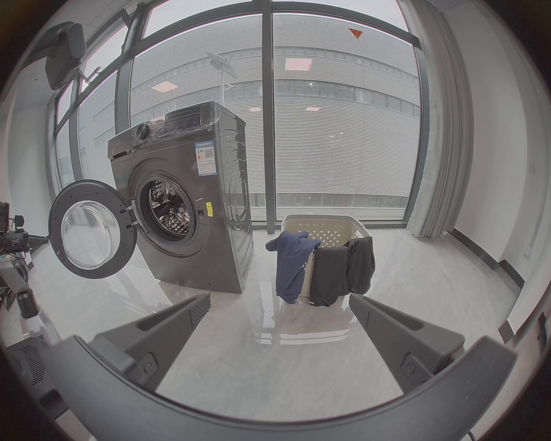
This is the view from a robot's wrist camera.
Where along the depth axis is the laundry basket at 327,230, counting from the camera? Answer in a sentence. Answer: The camera is 0.787 m from the laundry basket at 327,230.
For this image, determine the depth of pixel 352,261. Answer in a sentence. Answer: It's about 0.537 m away.
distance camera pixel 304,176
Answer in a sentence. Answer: The camera is 1.227 m from pixel 304,176.
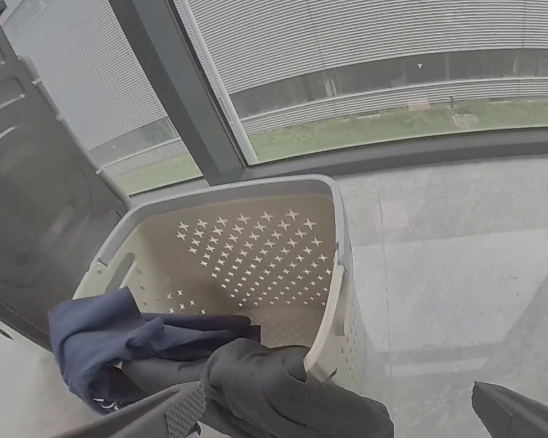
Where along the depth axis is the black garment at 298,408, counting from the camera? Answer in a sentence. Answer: The camera is 0.188 m from the black garment at 298,408.
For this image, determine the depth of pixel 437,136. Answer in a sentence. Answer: It's about 0.829 m away.
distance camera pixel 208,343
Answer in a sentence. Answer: The camera is 0.424 m from pixel 208,343.
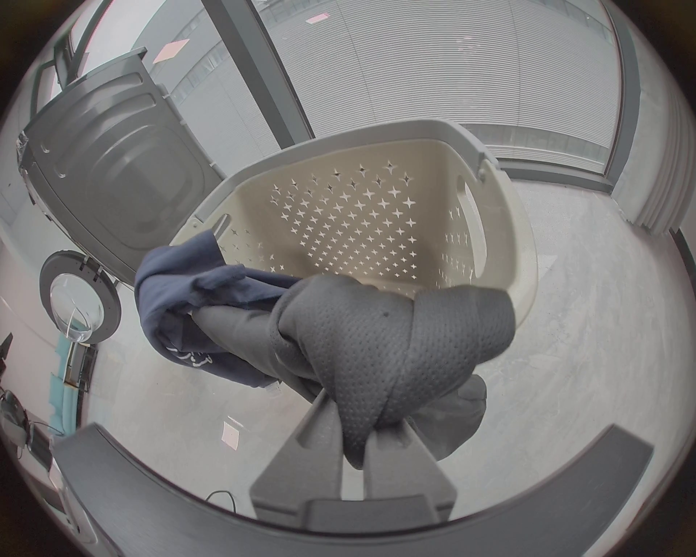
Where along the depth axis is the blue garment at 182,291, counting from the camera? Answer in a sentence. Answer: The camera is 0.131 m from the blue garment at 182,291.
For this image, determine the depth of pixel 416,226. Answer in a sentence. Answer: It's about 0.297 m away.
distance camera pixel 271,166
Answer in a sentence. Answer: The camera is 0.269 m from pixel 271,166.
